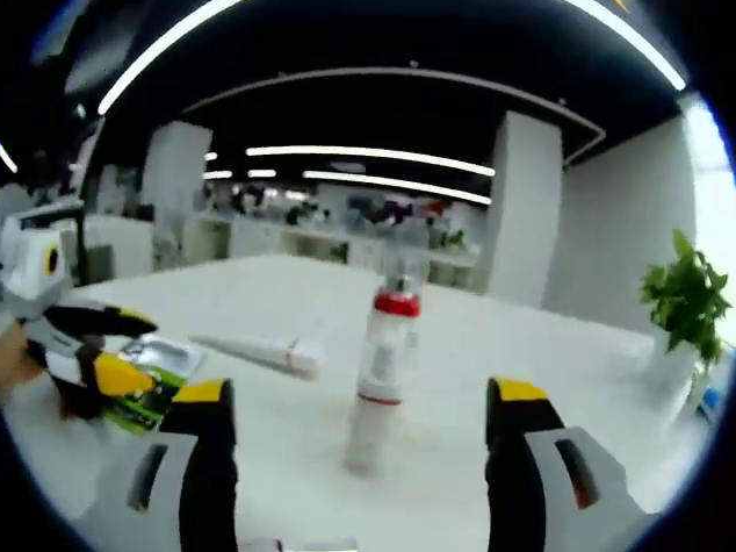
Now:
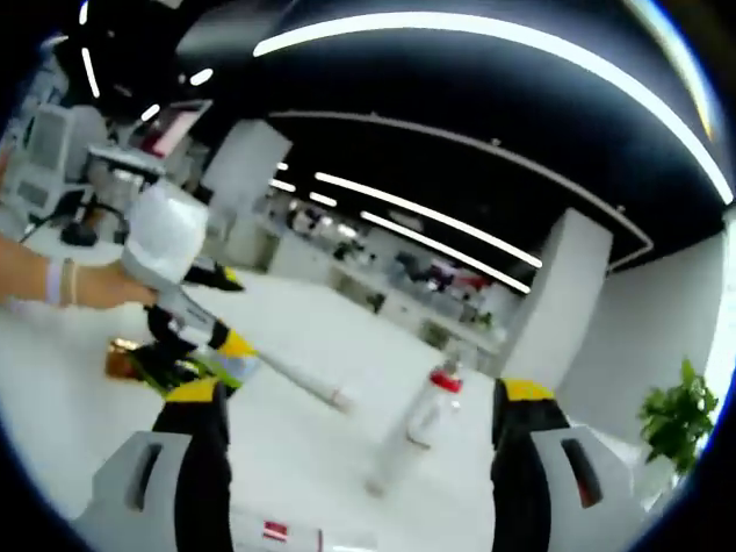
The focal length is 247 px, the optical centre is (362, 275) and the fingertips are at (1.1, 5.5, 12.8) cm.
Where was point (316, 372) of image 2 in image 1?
[264, 340]
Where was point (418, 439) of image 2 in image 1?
[373, 393]
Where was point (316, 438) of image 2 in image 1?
[275, 418]
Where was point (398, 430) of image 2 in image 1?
[357, 388]
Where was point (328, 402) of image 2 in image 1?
[287, 370]
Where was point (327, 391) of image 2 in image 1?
[280, 356]
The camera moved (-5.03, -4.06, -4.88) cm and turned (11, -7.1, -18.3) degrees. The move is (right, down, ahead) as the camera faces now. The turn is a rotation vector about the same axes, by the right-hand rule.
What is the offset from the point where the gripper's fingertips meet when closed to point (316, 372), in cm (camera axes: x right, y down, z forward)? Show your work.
In image 1: (264, 340)
Lens distortion: too large to triangulate
Estimated depth ~ 32.9 cm
Right of the camera ~ -6.6 cm
Down from the camera ~ 13.9 cm
From the fingertips = (right, down, depth) - fingertips = (-6.6, 13.9, 32.9) - (1.1, 5.5, 12.8) = (-7.7, 8.4, 20.1) cm
Between the fingers? no
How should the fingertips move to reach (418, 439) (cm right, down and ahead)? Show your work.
In image 1: (373, 393)
Lens distortion: too large to triangulate
Estimated depth ~ 16.7 cm
Right of the camera ~ 4.6 cm
Down from the camera ~ 13.6 cm
From the fingertips = (right, down, depth) - fingertips = (4.6, 13.6, 16.7) - (1.1, 5.5, 12.8) = (3.5, 8.1, 3.9) cm
Between the fingers? no
